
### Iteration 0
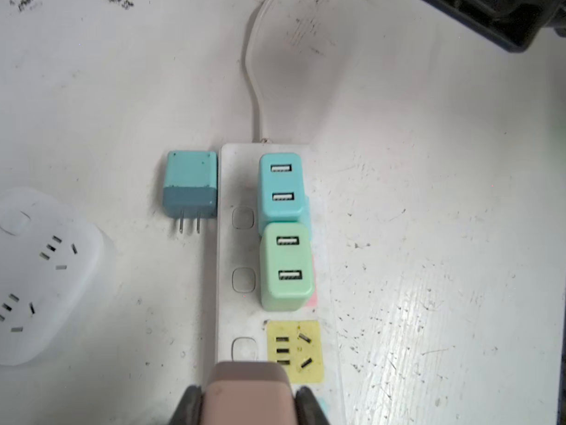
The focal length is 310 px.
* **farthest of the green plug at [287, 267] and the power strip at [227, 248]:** the power strip

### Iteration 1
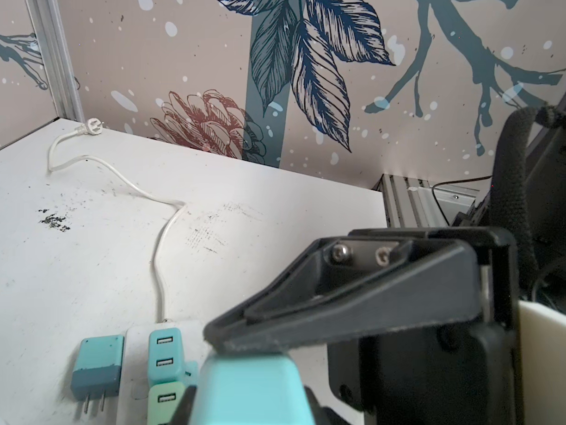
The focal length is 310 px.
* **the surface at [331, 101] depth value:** 60.3 centimetres
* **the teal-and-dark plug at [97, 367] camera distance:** 25.6 centimetres
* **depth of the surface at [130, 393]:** 24.4 centimetres
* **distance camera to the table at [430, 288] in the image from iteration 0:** 25.4 centimetres

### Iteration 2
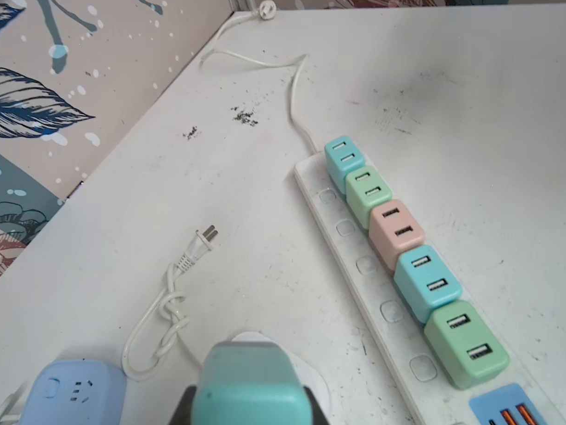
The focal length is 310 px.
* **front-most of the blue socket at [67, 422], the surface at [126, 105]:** the blue socket at [67, 422]
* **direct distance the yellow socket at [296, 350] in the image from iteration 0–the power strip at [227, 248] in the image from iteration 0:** 7.6 centimetres
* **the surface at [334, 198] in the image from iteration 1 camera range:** 58.2 centimetres
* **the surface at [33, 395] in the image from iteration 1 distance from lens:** 25.2 centimetres
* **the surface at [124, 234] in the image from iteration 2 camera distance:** 41.4 centimetres
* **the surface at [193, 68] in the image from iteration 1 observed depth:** 60.2 centimetres
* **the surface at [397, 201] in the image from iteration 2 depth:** 26.1 centimetres
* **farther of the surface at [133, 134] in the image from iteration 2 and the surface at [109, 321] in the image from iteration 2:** the surface at [133, 134] in the image from iteration 2
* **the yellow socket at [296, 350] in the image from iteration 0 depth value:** 19.4 centimetres
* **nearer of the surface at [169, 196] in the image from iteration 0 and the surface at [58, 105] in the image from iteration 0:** the surface at [169, 196] in the image from iteration 0
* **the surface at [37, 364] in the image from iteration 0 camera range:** 19.3 centimetres
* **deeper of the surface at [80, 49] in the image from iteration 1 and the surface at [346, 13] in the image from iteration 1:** the surface at [80, 49] in the image from iteration 1
